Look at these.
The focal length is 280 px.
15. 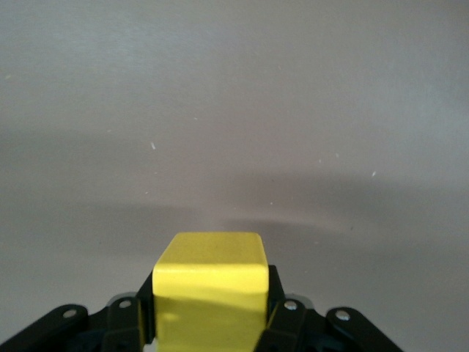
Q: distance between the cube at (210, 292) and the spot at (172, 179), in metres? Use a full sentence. The distance from the cube at (210, 292) to the spot at (172, 179) is 0.141 metres.
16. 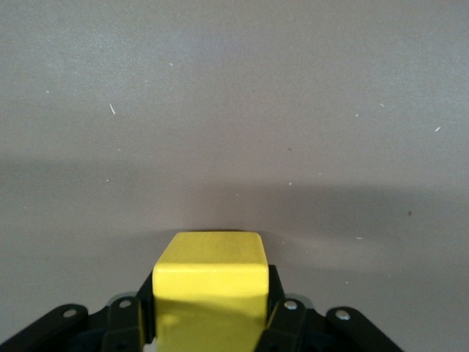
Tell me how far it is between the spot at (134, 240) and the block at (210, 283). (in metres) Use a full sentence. The vector from the spot at (134, 240) to the block at (210, 283) has a length of 0.076 metres.
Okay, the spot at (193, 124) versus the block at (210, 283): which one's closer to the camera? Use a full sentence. When the spot at (193, 124) and the block at (210, 283) are compared by distance to the camera, the closer is the block at (210, 283).
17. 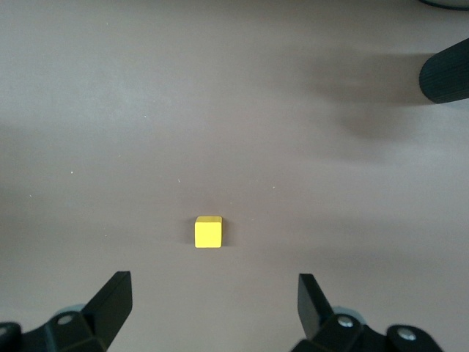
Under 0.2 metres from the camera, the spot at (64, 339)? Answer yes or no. Yes.
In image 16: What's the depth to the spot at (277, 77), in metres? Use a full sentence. In camera coordinates, the spot at (277, 77) has a depth of 0.160 metres.
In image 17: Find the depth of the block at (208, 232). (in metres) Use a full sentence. The camera is separated from the block at (208, 232) by 0.531 metres.
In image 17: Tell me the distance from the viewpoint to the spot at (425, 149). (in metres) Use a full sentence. The distance from the camera to the spot at (425, 149) is 0.557 metres.
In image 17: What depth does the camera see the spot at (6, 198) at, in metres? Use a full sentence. From where the picture was taken, the spot at (6, 198) is about 0.586 metres away.
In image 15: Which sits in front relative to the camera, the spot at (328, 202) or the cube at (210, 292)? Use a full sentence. Comparing how far the spot at (328, 202) and the cube at (210, 292) are from the camera, the nearer is the cube at (210, 292).
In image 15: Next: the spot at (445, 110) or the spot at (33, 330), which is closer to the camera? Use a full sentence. The nearer to the camera, of the spot at (445, 110) and the spot at (33, 330), is the spot at (33, 330).
